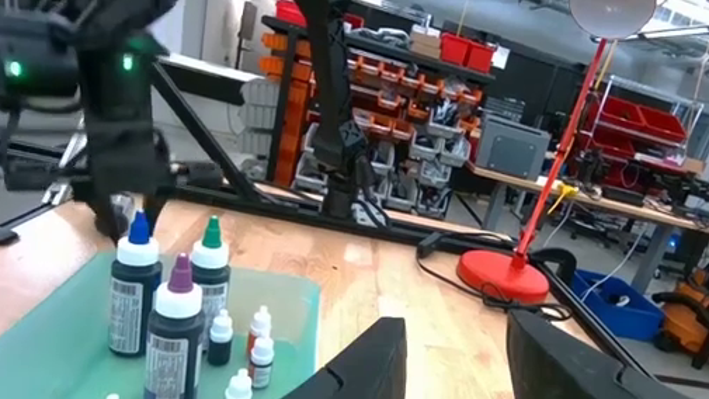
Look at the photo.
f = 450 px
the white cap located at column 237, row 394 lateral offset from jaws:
0.132 metres left
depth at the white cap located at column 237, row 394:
0.312 metres
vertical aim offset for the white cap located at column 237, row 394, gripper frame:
0.147 metres down
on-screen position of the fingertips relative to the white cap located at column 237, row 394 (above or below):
above
